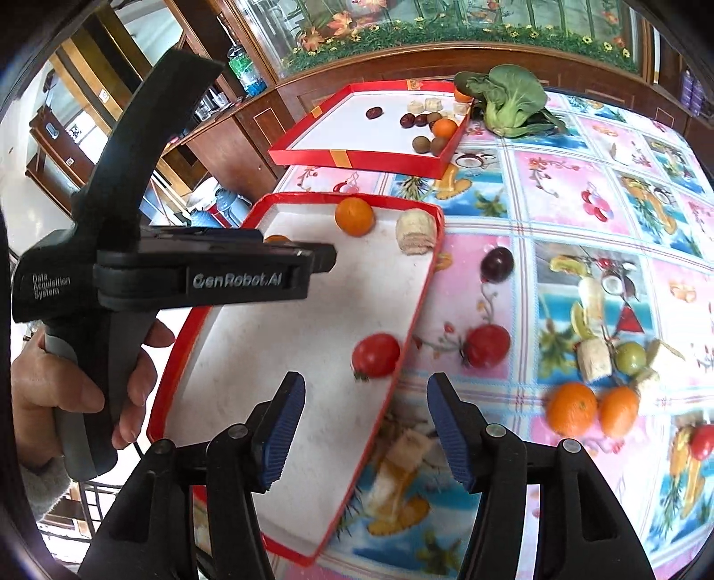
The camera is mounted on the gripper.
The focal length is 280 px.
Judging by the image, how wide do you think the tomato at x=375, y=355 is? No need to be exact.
Something like 33 mm.
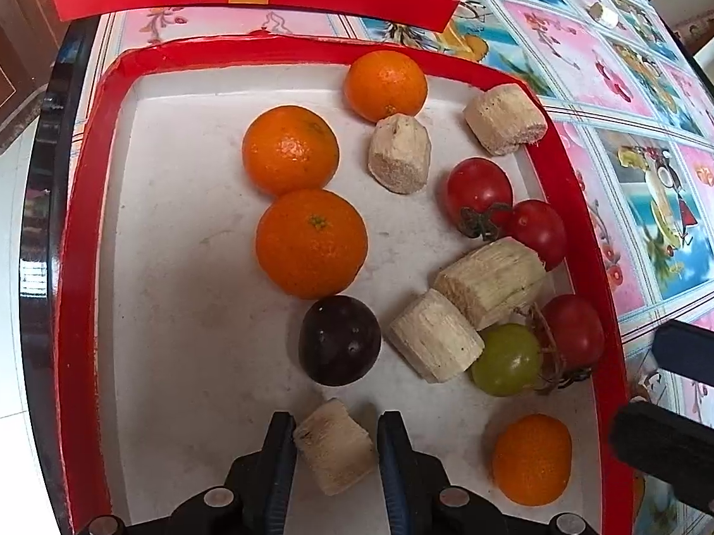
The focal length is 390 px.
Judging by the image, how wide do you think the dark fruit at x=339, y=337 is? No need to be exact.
Something like 25 mm.
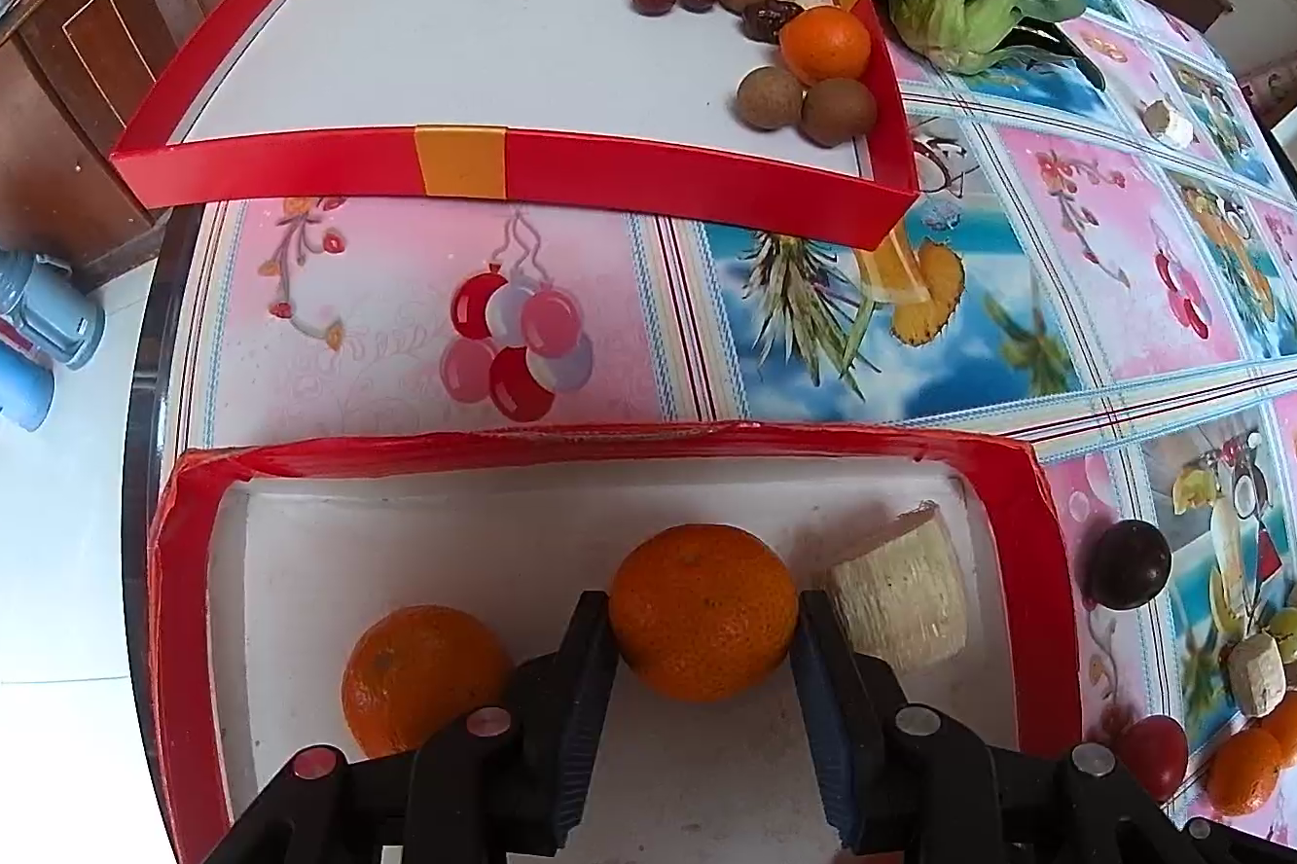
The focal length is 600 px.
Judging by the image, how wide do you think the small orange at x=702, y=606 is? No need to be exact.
Something like 34 mm.
